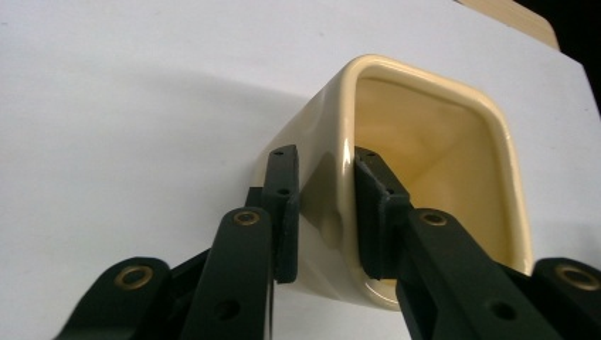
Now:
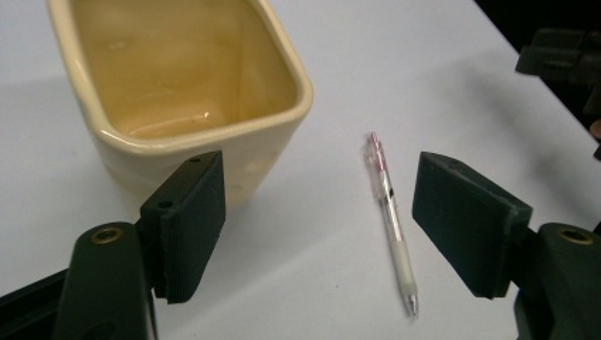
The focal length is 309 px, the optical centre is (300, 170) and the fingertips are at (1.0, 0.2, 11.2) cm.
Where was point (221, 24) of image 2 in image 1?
[436, 128]
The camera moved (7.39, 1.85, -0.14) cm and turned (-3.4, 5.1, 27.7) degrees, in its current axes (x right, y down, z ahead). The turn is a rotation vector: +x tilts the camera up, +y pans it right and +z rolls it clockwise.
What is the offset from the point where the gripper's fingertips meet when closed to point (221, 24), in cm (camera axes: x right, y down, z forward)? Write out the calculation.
In image 1: (436, 128)
Lens distortion: small
With the camera's turn undone = (436, 128) rotated by (3.4, -5.1, -27.7) degrees = (369, 60)
Disparity in x = 369 - 221 = 148 px
Pixels from centre = 369 - 300 = 69 px
Depth = (focal length · move right - pixels from centre · move ahead) / disparity = (309 · 7.39 - 69 · (-0.14)) / 148 = (2283.51 - (-9.66)) / 148 = 2293.17 / 148 = 15.5 cm
Right of the camera = (x - centre x) · depth / focal length = (221 - 300) · 15.5 / 309 = -4.0 cm
Down from the camera = (y - centre y) · depth / focal length = (24 - 170) · 15.5 / 309 = -7.3 cm
Offset = (right, down, depth) - fingertips = (-4.0, -7.3, 15.5) - (1.0, 0.2, 11.2) = (-5.0, -7.5, 4.3) cm
Between the fingers? no
